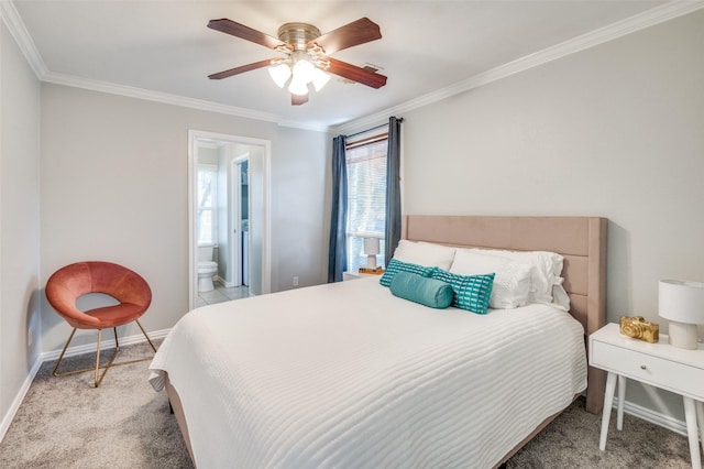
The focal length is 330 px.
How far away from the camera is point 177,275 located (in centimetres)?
352

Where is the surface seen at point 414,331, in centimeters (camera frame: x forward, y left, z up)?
(170, -32, -51)

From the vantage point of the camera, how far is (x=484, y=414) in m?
1.40

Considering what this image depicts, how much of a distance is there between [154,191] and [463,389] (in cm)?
338

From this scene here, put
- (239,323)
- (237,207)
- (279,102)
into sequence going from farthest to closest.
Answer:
1. (237,207)
2. (279,102)
3. (239,323)

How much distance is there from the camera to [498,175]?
9.22 ft

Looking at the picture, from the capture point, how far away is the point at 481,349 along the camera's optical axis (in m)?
1.54

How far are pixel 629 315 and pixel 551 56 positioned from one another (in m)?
1.90

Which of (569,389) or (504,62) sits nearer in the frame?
(569,389)

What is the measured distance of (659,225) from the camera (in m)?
2.00

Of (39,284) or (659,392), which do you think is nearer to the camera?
(659,392)

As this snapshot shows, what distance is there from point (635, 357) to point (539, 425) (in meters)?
0.61

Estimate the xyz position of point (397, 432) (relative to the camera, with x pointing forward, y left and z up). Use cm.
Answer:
(110, -15, -66)

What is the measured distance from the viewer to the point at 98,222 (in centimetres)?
309

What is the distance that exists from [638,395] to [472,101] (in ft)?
8.28

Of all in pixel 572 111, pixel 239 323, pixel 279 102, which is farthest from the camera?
pixel 279 102

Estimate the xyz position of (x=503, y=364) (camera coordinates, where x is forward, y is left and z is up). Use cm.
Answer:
(157, -72, -62)

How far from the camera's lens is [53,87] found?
9.43 feet

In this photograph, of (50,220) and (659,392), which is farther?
(50,220)

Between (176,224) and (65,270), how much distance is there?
1002 millimetres

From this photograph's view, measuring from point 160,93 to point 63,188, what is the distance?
126 centimetres

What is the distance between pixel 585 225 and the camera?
7.19 ft

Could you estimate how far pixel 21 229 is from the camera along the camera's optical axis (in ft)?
7.71
